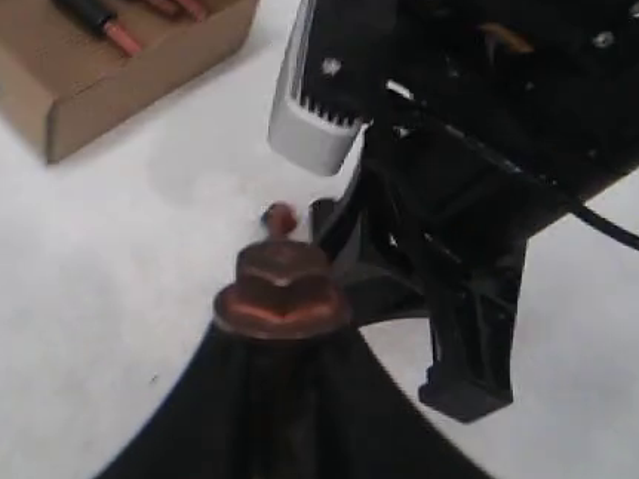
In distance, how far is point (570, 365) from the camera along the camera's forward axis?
1.416 feet

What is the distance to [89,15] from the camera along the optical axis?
1.477 ft

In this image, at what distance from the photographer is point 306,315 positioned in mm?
105

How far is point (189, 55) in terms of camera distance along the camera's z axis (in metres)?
0.452

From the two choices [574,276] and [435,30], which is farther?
[574,276]

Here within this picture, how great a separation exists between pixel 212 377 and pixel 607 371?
15.26 inches

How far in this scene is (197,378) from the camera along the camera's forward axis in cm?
9.6

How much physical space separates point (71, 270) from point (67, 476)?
0.100m

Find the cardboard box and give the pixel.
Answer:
(147, 52)

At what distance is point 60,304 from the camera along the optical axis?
0.360 metres

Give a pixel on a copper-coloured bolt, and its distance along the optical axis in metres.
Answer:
[280,297], 0.105 metres

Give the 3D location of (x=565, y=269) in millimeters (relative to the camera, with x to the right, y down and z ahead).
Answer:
(151, 17, 468)

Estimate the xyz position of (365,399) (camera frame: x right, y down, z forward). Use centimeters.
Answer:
(0.5, 1.9, 9.1)

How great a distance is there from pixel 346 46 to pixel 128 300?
0.663 ft

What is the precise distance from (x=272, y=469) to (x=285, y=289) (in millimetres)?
28

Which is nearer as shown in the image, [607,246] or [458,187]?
[458,187]

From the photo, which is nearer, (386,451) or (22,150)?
(386,451)

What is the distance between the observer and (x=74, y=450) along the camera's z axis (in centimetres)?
32.7

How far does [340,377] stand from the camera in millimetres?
97
